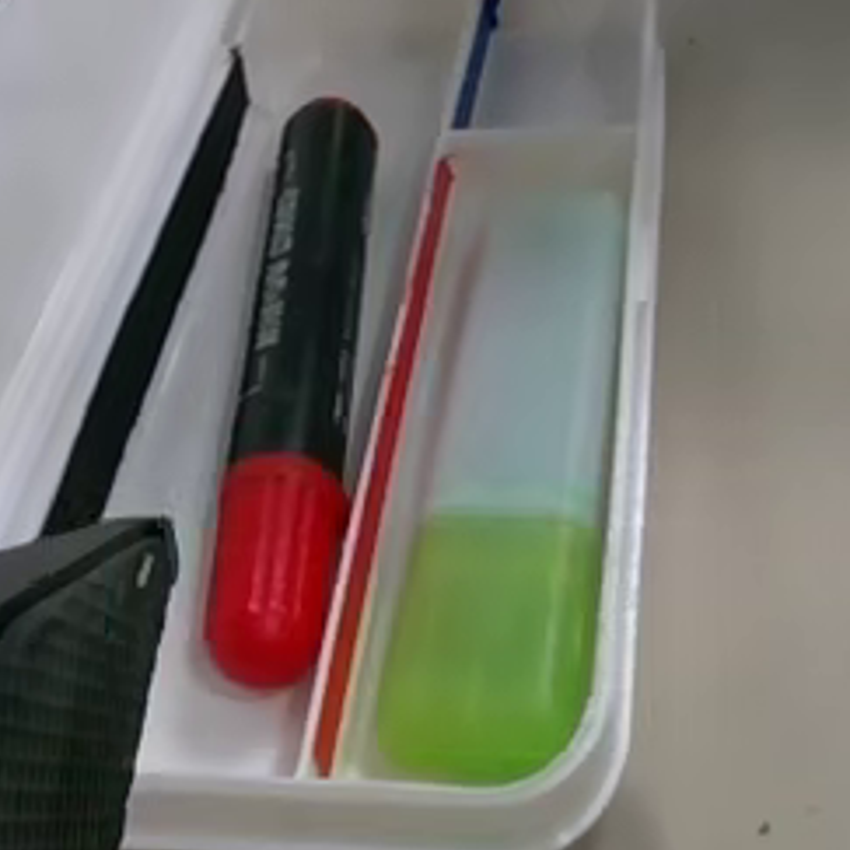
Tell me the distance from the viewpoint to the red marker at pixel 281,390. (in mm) 212 millimetres
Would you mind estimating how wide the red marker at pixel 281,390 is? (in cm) 1.7 centimetres
